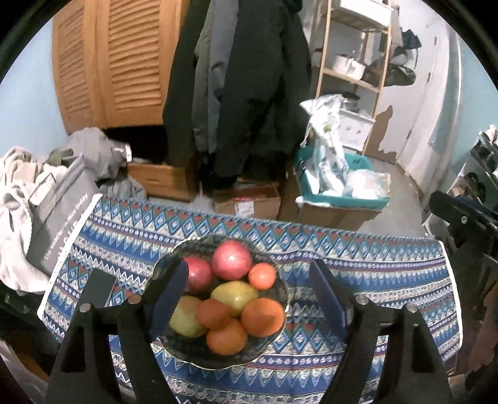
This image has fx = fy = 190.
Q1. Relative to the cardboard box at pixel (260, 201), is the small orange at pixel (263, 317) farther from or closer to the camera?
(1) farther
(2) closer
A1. (2) closer

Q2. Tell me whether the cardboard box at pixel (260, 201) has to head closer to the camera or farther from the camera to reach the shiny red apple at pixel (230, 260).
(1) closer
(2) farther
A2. (1) closer

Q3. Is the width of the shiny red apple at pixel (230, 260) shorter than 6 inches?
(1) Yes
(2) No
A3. (1) Yes

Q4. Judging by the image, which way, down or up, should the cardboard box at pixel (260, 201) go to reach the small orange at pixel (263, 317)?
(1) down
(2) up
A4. (1) down

